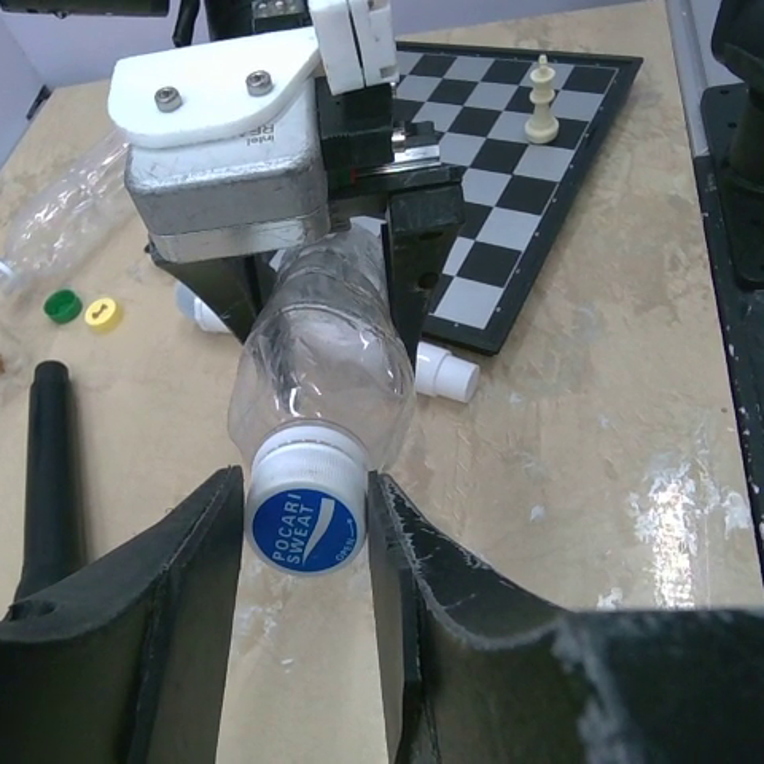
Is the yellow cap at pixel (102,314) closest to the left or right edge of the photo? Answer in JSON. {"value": "left"}
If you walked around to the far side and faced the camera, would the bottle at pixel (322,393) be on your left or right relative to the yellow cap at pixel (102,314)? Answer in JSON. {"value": "left"}
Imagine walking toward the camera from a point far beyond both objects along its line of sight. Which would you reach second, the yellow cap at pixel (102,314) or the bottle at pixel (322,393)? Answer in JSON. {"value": "the bottle"}
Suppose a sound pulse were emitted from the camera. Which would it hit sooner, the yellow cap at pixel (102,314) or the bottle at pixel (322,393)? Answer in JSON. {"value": "the bottle"}
